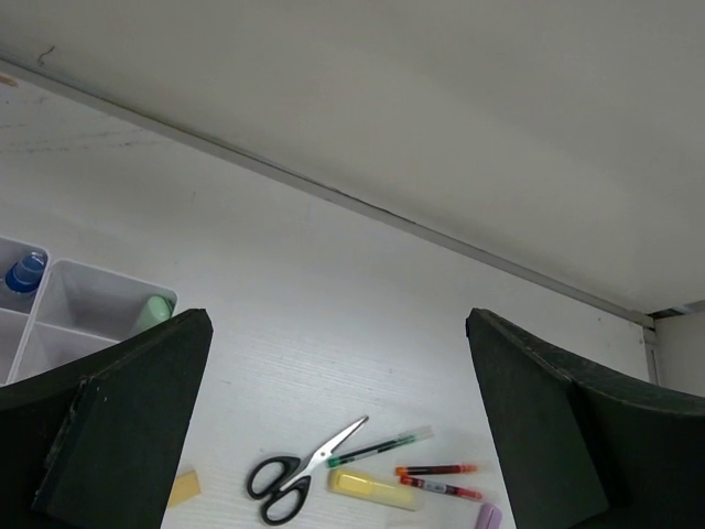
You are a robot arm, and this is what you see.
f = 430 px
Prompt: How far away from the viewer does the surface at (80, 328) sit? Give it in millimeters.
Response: 428 millimeters

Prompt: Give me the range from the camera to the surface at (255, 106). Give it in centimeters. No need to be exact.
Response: 52 centimeters

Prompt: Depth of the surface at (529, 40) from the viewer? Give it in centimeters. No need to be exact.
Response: 38 centimeters

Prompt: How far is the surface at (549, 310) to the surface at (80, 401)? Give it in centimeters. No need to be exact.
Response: 73 centimeters

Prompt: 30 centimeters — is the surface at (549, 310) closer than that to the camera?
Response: nope

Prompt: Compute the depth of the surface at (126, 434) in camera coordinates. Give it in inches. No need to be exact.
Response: 4 inches

